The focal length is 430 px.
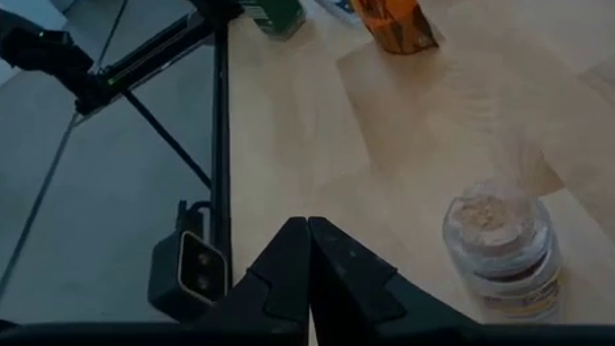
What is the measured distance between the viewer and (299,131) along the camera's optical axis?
360 mm

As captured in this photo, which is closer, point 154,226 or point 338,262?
point 338,262

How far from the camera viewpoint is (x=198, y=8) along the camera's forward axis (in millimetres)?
570

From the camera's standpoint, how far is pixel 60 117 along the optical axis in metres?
3.312

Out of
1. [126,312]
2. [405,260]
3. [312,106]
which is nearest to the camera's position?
[405,260]

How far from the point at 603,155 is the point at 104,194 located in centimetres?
231.0

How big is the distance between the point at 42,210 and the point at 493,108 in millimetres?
2755

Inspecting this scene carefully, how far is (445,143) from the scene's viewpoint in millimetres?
280

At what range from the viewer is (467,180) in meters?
0.255

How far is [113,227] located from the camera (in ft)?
6.346

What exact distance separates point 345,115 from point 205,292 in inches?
6.85

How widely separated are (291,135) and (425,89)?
0.113 m

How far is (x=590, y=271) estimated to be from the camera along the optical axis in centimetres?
19.9

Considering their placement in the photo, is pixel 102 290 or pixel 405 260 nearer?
pixel 405 260

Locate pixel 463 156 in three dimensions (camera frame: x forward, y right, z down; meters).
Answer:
(0.267, 0.094, -0.010)

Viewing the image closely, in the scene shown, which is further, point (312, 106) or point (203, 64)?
point (203, 64)

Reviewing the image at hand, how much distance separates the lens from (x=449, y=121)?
0.289 m

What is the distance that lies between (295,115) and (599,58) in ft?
0.705

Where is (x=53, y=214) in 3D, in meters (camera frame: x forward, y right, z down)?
(2.327, -1.470, 0.240)

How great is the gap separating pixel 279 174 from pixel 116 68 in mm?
453

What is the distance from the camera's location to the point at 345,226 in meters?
0.278

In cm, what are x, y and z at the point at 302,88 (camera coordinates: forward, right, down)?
(39.8, -0.6, -7.9)

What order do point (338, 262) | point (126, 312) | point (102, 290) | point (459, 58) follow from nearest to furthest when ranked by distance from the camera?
point (338, 262) → point (459, 58) → point (126, 312) → point (102, 290)
